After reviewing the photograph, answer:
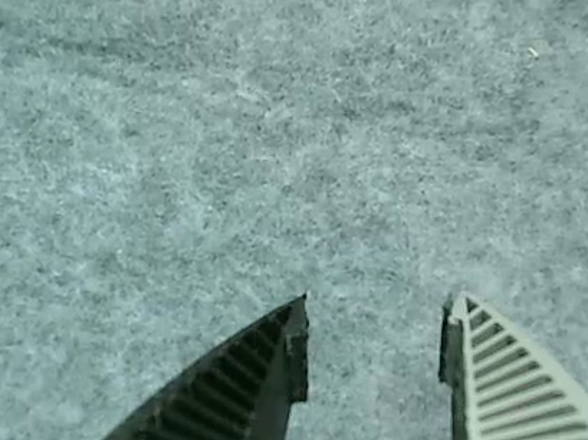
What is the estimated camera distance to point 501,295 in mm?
135

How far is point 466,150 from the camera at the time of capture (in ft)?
0.462

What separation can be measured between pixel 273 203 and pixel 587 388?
7.7 cm

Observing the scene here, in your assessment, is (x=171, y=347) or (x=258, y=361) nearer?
(x=258, y=361)

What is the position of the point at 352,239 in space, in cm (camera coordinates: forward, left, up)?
(14.1, -1.3, -0.4)

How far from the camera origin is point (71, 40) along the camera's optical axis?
15.8 centimetres

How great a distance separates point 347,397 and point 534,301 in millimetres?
44

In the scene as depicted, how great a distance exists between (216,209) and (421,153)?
0.047 m

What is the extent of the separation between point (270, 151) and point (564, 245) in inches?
2.64

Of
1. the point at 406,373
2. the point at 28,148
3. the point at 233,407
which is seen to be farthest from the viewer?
the point at 28,148

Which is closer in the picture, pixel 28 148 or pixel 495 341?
pixel 495 341

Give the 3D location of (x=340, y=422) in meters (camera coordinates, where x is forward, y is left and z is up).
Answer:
(0.134, -0.010, -0.042)

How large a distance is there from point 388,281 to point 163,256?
0.164 feet

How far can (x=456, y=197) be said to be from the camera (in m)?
0.139

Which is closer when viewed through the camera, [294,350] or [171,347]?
[294,350]

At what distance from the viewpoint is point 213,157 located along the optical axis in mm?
148

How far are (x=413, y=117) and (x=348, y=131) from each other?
1.5 cm

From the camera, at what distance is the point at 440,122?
5.61 inches

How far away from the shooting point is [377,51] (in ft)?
0.480

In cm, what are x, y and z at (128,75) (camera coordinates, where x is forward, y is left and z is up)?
(15.4, 3.8, 3.3)

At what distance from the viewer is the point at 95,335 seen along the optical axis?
0.145 meters

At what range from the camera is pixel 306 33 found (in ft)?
0.489

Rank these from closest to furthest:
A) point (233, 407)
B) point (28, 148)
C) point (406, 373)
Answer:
point (233, 407), point (406, 373), point (28, 148)
